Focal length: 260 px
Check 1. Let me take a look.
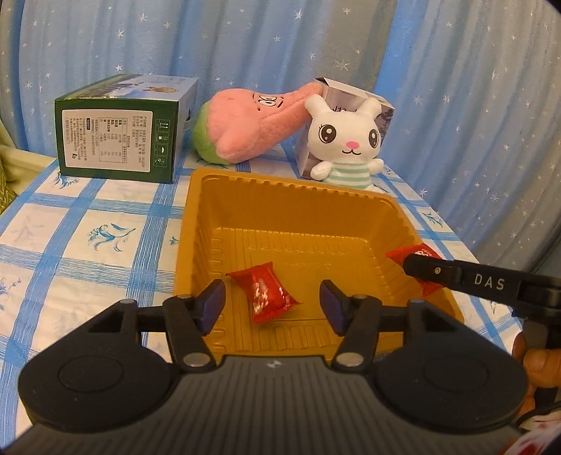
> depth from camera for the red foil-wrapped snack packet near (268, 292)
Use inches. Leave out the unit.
9.0
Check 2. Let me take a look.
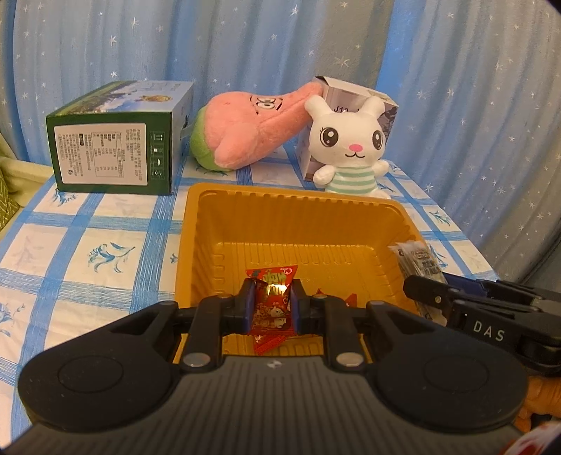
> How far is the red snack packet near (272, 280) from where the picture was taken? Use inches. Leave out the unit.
5.8
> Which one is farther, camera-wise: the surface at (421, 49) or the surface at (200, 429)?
surface at (421, 49)
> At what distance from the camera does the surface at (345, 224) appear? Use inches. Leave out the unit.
12.8
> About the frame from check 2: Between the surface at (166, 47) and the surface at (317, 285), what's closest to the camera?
surface at (317, 285)
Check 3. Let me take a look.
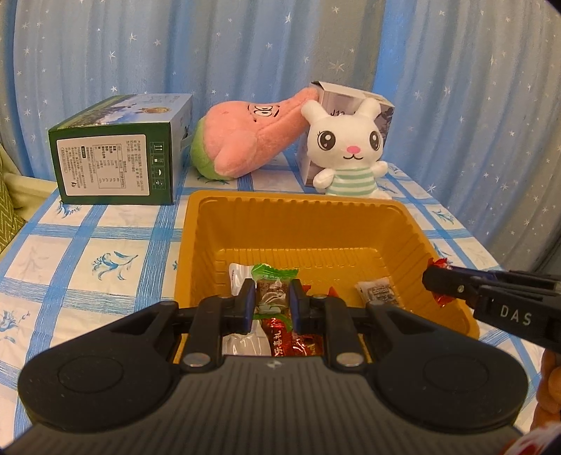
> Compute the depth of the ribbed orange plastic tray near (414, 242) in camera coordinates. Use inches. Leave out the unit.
11.3
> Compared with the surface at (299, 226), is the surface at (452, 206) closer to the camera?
no
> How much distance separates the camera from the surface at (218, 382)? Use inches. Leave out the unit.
2.0
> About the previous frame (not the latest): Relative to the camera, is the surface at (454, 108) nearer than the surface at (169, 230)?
no
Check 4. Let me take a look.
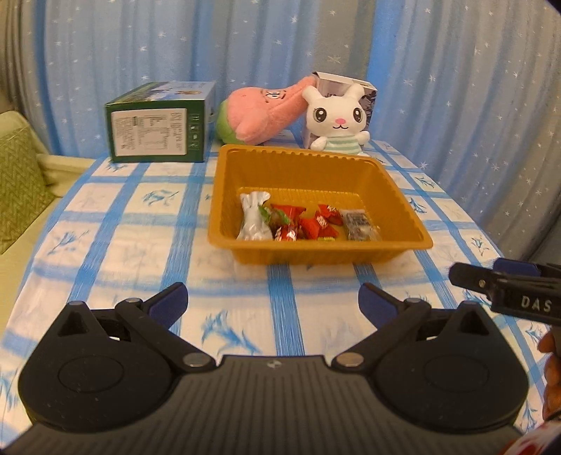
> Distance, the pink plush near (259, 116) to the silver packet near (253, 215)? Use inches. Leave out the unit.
10.3
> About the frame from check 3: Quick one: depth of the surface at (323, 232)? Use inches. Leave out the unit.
12.7
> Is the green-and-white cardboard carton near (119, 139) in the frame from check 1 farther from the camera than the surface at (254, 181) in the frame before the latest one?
no
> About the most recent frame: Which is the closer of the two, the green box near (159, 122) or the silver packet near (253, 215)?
silver packet
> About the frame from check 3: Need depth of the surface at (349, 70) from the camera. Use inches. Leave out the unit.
20.2
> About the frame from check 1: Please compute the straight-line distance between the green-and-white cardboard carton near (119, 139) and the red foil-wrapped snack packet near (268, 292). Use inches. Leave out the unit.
11.5
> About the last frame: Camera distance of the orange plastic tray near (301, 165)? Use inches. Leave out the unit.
16.6
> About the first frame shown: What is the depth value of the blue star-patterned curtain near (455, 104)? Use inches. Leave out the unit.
22.0
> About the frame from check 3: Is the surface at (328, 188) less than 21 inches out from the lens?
yes
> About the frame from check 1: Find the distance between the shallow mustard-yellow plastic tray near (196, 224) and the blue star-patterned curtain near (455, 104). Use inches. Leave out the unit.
29.8
